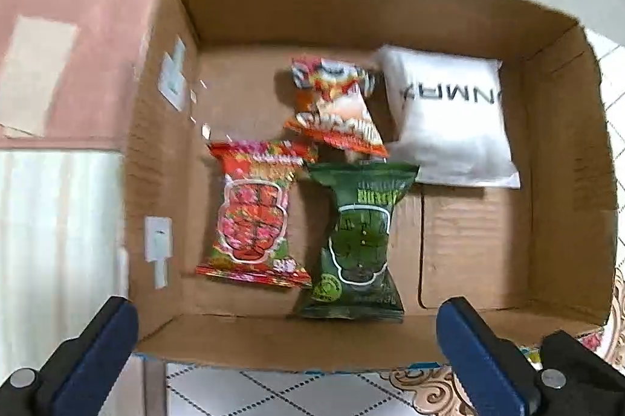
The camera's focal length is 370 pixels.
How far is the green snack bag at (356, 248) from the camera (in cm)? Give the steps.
Real size: about 11.9 cm
Endpoints: (350, 319), (364, 162)
Apparent size = sqrt((364 - 350)^2 + (319 - 162)^2) = 158 px
Distance = focal length * real size / apparent size = 370 * 11.9 / 158 = 27.9 cm
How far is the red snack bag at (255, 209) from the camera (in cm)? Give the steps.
Real size: about 10.3 cm
Endpoints: (252, 282), (258, 141)
Apparent size = sqrt((258 - 252)^2 + (282 - 141)^2) = 141 px
Distance = focal length * real size / apparent size = 370 * 10.3 / 141 = 27.0 cm
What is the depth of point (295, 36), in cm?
30.1
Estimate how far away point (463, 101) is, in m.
0.25
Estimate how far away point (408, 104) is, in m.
0.26
